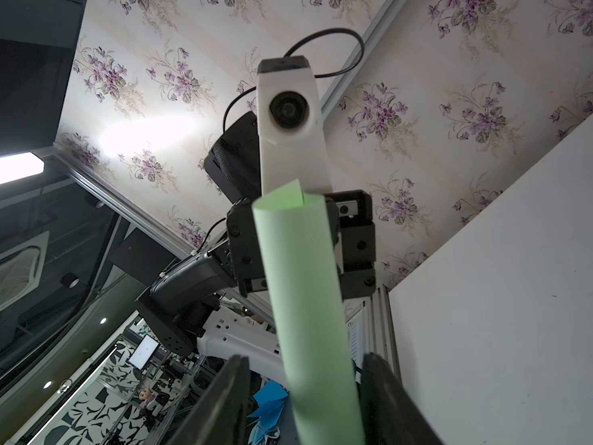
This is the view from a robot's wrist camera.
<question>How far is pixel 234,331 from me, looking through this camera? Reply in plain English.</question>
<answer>That's 42.6 centimeters.</answer>
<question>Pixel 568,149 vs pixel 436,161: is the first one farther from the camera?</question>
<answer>no</answer>
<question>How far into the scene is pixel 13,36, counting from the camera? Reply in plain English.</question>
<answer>Approximately 175.4 centimeters.</answer>
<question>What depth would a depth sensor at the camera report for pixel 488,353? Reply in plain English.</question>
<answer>Estimated at 37.4 centimeters.</answer>
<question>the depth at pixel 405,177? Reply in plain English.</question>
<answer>I'd estimate 60.8 centimeters.</answer>
